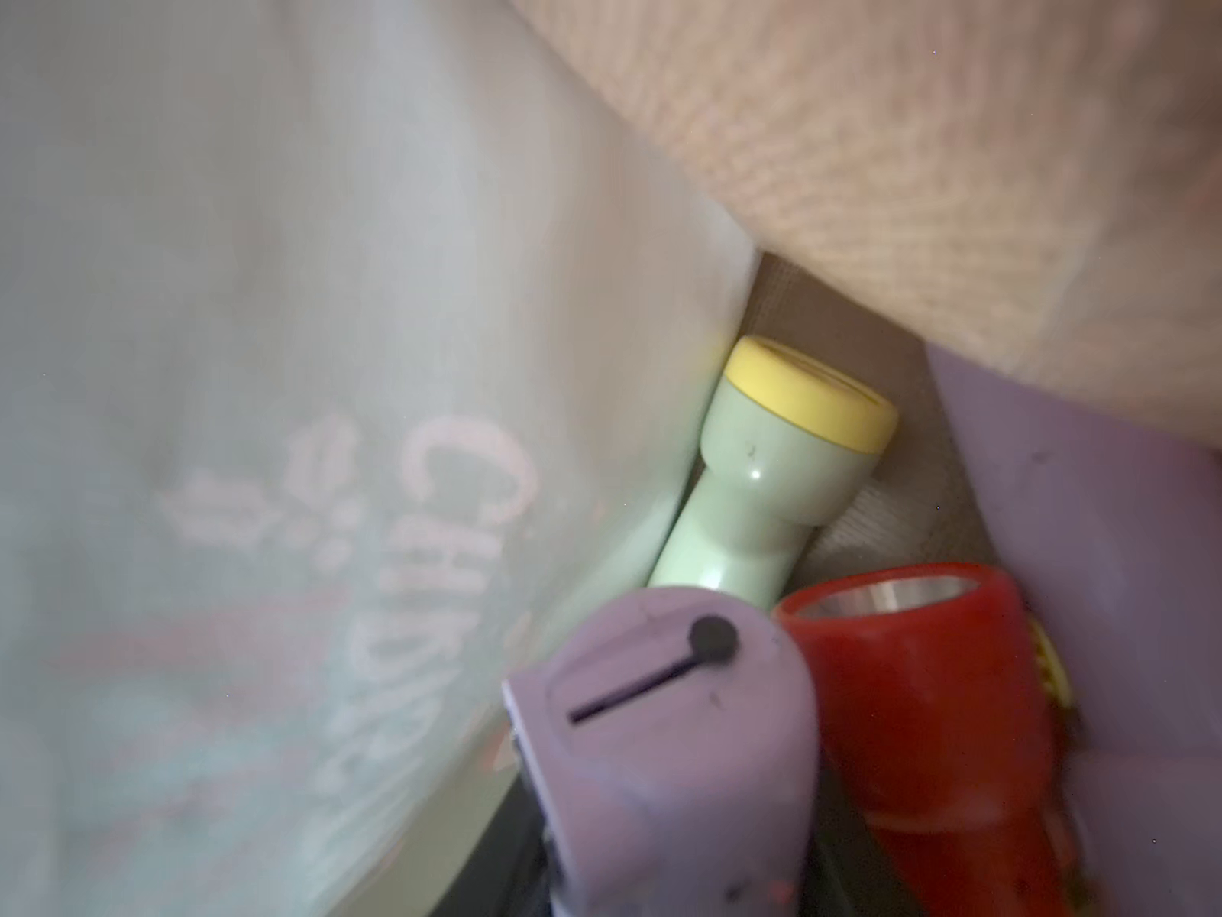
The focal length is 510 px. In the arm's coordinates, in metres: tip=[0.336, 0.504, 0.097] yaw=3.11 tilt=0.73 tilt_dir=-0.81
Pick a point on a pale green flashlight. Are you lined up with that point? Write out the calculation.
Pale green flashlight: at (765, 485)
Where the gripper would land, going straight down: (678, 751)
Gap right in the picture ≈ -0.001 m
Gap up in the picture ≈ 0.045 m
Picture right, in the arm's axes = (cos(yaw), sin(yaw)) = (cos(3.11), sin(3.11)) = (-1.000, 0.032)
Picture up, in the arm's axes = (-sin(yaw), cos(yaw)) = (-0.032, -1.000)
Move = gap right · picture right + gap up · picture up = -0.001 · (-1.000, 0.032) + 0.045 · (-0.032, -1.000) = (0.000, -0.045) m
New position = tip + move = (0.336, 0.504) + (0.000, -0.045) = (0.336, 0.459) m
Distance to move = √(0.000² + (-0.045)²) = 0.045 m
Lined up (within 0.02 m)? 0.045 ≥ 0.02, so no
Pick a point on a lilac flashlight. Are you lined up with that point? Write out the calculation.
Lilac flashlight: at (661, 713)
Where the gripper would land, going straight down: (678, 751)
Gap right in the picture ≈ 0.016 m, ignoring height (the point only appears left of the landing spot because of the viewpoint)
Gap up in the picture ≈ 0.022 m
Picture right, in the arm's axes = (cos(yaw), sin(yaw)) = (cos(3.11), sin(3.11)) = (-1.000, 0.032)
Picture up, in the arm's axes = (-sin(yaw), cos(yaw)) = (-0.032, -1.000)
Move = gap right · picture right + gap up · picture up = 0.016 · (-1.000, 0.032) + 0.022 · (-0.032, -1.000) = (-0.017, -0.021) m
New position = tip + move = (0.336, 0.504) + (-0.017, -0.021) = (0.319, 0.483) m
Distance to move = √((-0.017)² + (-0.021)²) = 0.027 m
Lined up (within 0.02 m)? 0.027 ≥ 0.02, so no
